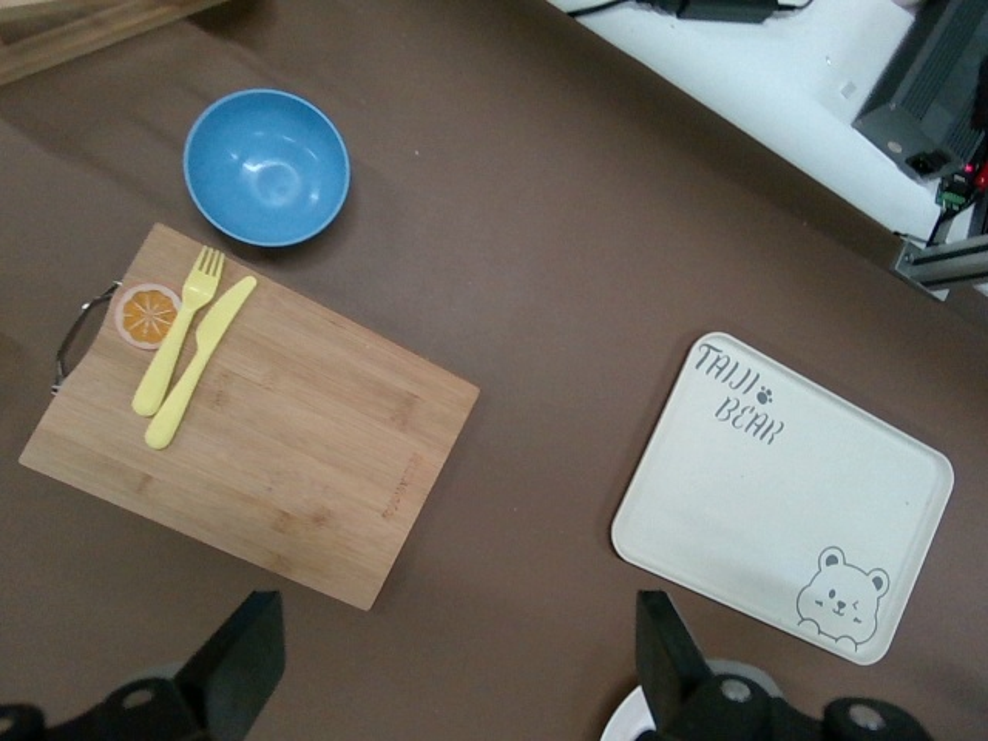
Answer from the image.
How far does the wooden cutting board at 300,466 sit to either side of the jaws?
About 173 mm left.
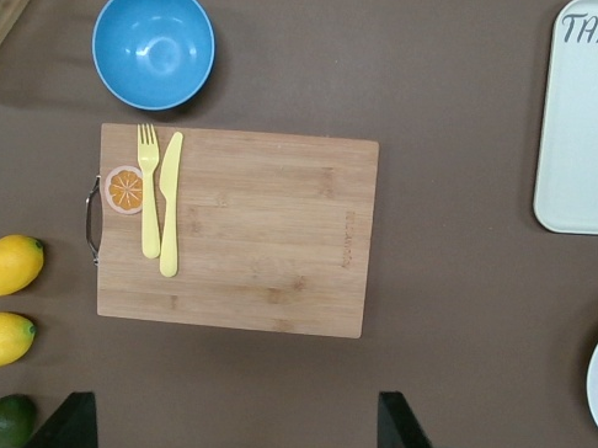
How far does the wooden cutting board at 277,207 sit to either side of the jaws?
About 20 mm right.
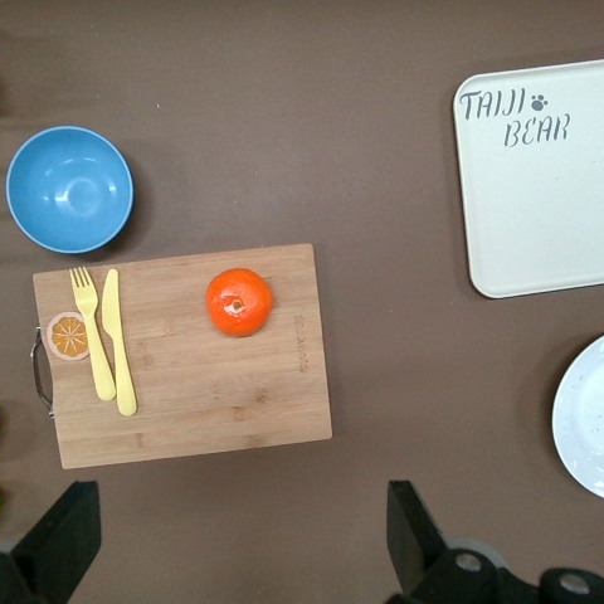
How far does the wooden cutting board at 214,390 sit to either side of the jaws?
About 63 mm left.
